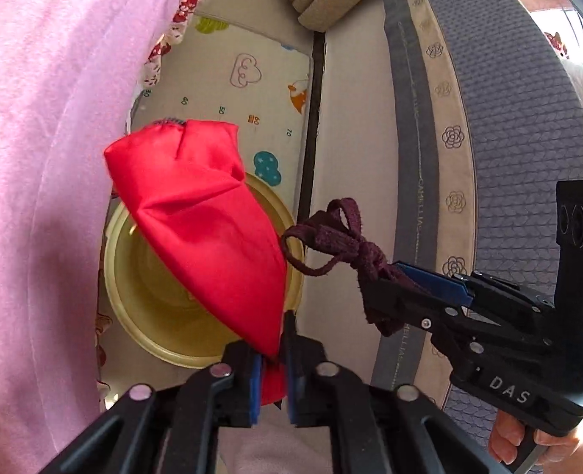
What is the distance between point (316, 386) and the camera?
0.234 feet

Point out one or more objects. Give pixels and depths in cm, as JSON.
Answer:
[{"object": "red cloth", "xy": [205, 234], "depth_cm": 7.4}]

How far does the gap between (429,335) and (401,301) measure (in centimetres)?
24.6

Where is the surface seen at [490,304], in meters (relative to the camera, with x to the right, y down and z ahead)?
(0.131, 0.040, 0.128)

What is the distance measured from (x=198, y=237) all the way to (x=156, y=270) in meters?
0.494

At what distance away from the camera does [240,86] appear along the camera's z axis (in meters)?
0.628

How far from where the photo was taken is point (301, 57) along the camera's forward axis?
73.5cm

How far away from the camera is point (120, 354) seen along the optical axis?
457 millimetres

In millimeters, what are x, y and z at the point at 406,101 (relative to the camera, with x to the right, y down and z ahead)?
(208, -246, 389)

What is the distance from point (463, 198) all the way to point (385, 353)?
263 mm

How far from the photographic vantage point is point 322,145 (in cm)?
67.4

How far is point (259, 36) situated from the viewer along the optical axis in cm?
65.7

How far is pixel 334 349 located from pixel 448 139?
46.5 centimetres

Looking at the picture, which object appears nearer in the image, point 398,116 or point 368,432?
point 368,432

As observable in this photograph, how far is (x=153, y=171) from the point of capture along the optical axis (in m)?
0.065

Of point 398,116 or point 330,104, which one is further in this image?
point 330,104

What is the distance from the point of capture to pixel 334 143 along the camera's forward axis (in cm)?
62.4

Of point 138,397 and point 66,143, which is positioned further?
point 66,143
